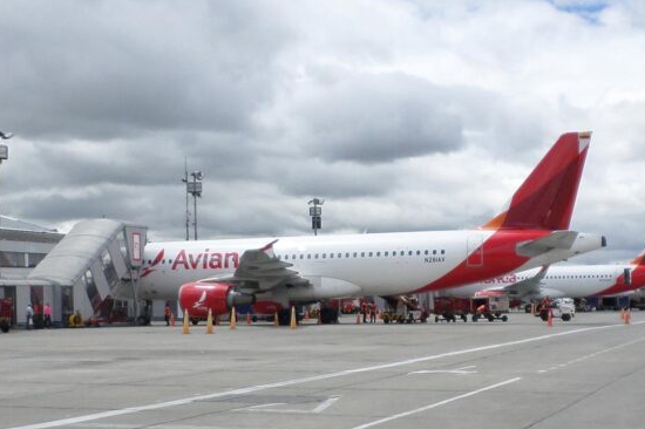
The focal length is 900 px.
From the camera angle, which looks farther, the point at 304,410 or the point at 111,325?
the point at 111,325

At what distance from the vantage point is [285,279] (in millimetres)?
40707

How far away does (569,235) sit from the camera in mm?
36812

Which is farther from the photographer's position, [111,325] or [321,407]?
[111,325]

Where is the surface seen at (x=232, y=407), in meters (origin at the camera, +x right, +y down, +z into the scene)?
(-1.17, 2.52, 11.75)

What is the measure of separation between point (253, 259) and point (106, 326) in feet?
40.0

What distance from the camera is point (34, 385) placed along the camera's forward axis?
594 inches

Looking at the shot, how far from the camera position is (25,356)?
2234cm

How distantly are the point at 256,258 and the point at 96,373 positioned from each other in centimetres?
2088

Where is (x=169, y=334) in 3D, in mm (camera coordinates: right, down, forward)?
(-5694, 4479, 33700)

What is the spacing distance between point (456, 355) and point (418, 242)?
65.8ft

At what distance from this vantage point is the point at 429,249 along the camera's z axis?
40.0 m

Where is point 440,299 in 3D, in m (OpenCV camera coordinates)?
(7.14, 5.15, 54.38)

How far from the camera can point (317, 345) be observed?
25.5 m

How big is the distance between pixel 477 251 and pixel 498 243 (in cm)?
99

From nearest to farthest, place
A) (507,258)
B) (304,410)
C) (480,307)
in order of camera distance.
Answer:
1. (304,410)
2. (507,258)
3. (480,307)

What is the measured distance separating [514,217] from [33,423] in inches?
1214

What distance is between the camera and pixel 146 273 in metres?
47.3

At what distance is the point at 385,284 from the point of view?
41.5 m

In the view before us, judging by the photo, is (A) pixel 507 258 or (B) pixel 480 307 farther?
(B) pixel 480 307

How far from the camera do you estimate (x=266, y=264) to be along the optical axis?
38.7 m

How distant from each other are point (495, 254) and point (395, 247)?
15.6 feet

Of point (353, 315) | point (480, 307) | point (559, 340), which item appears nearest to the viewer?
point (559, 340)
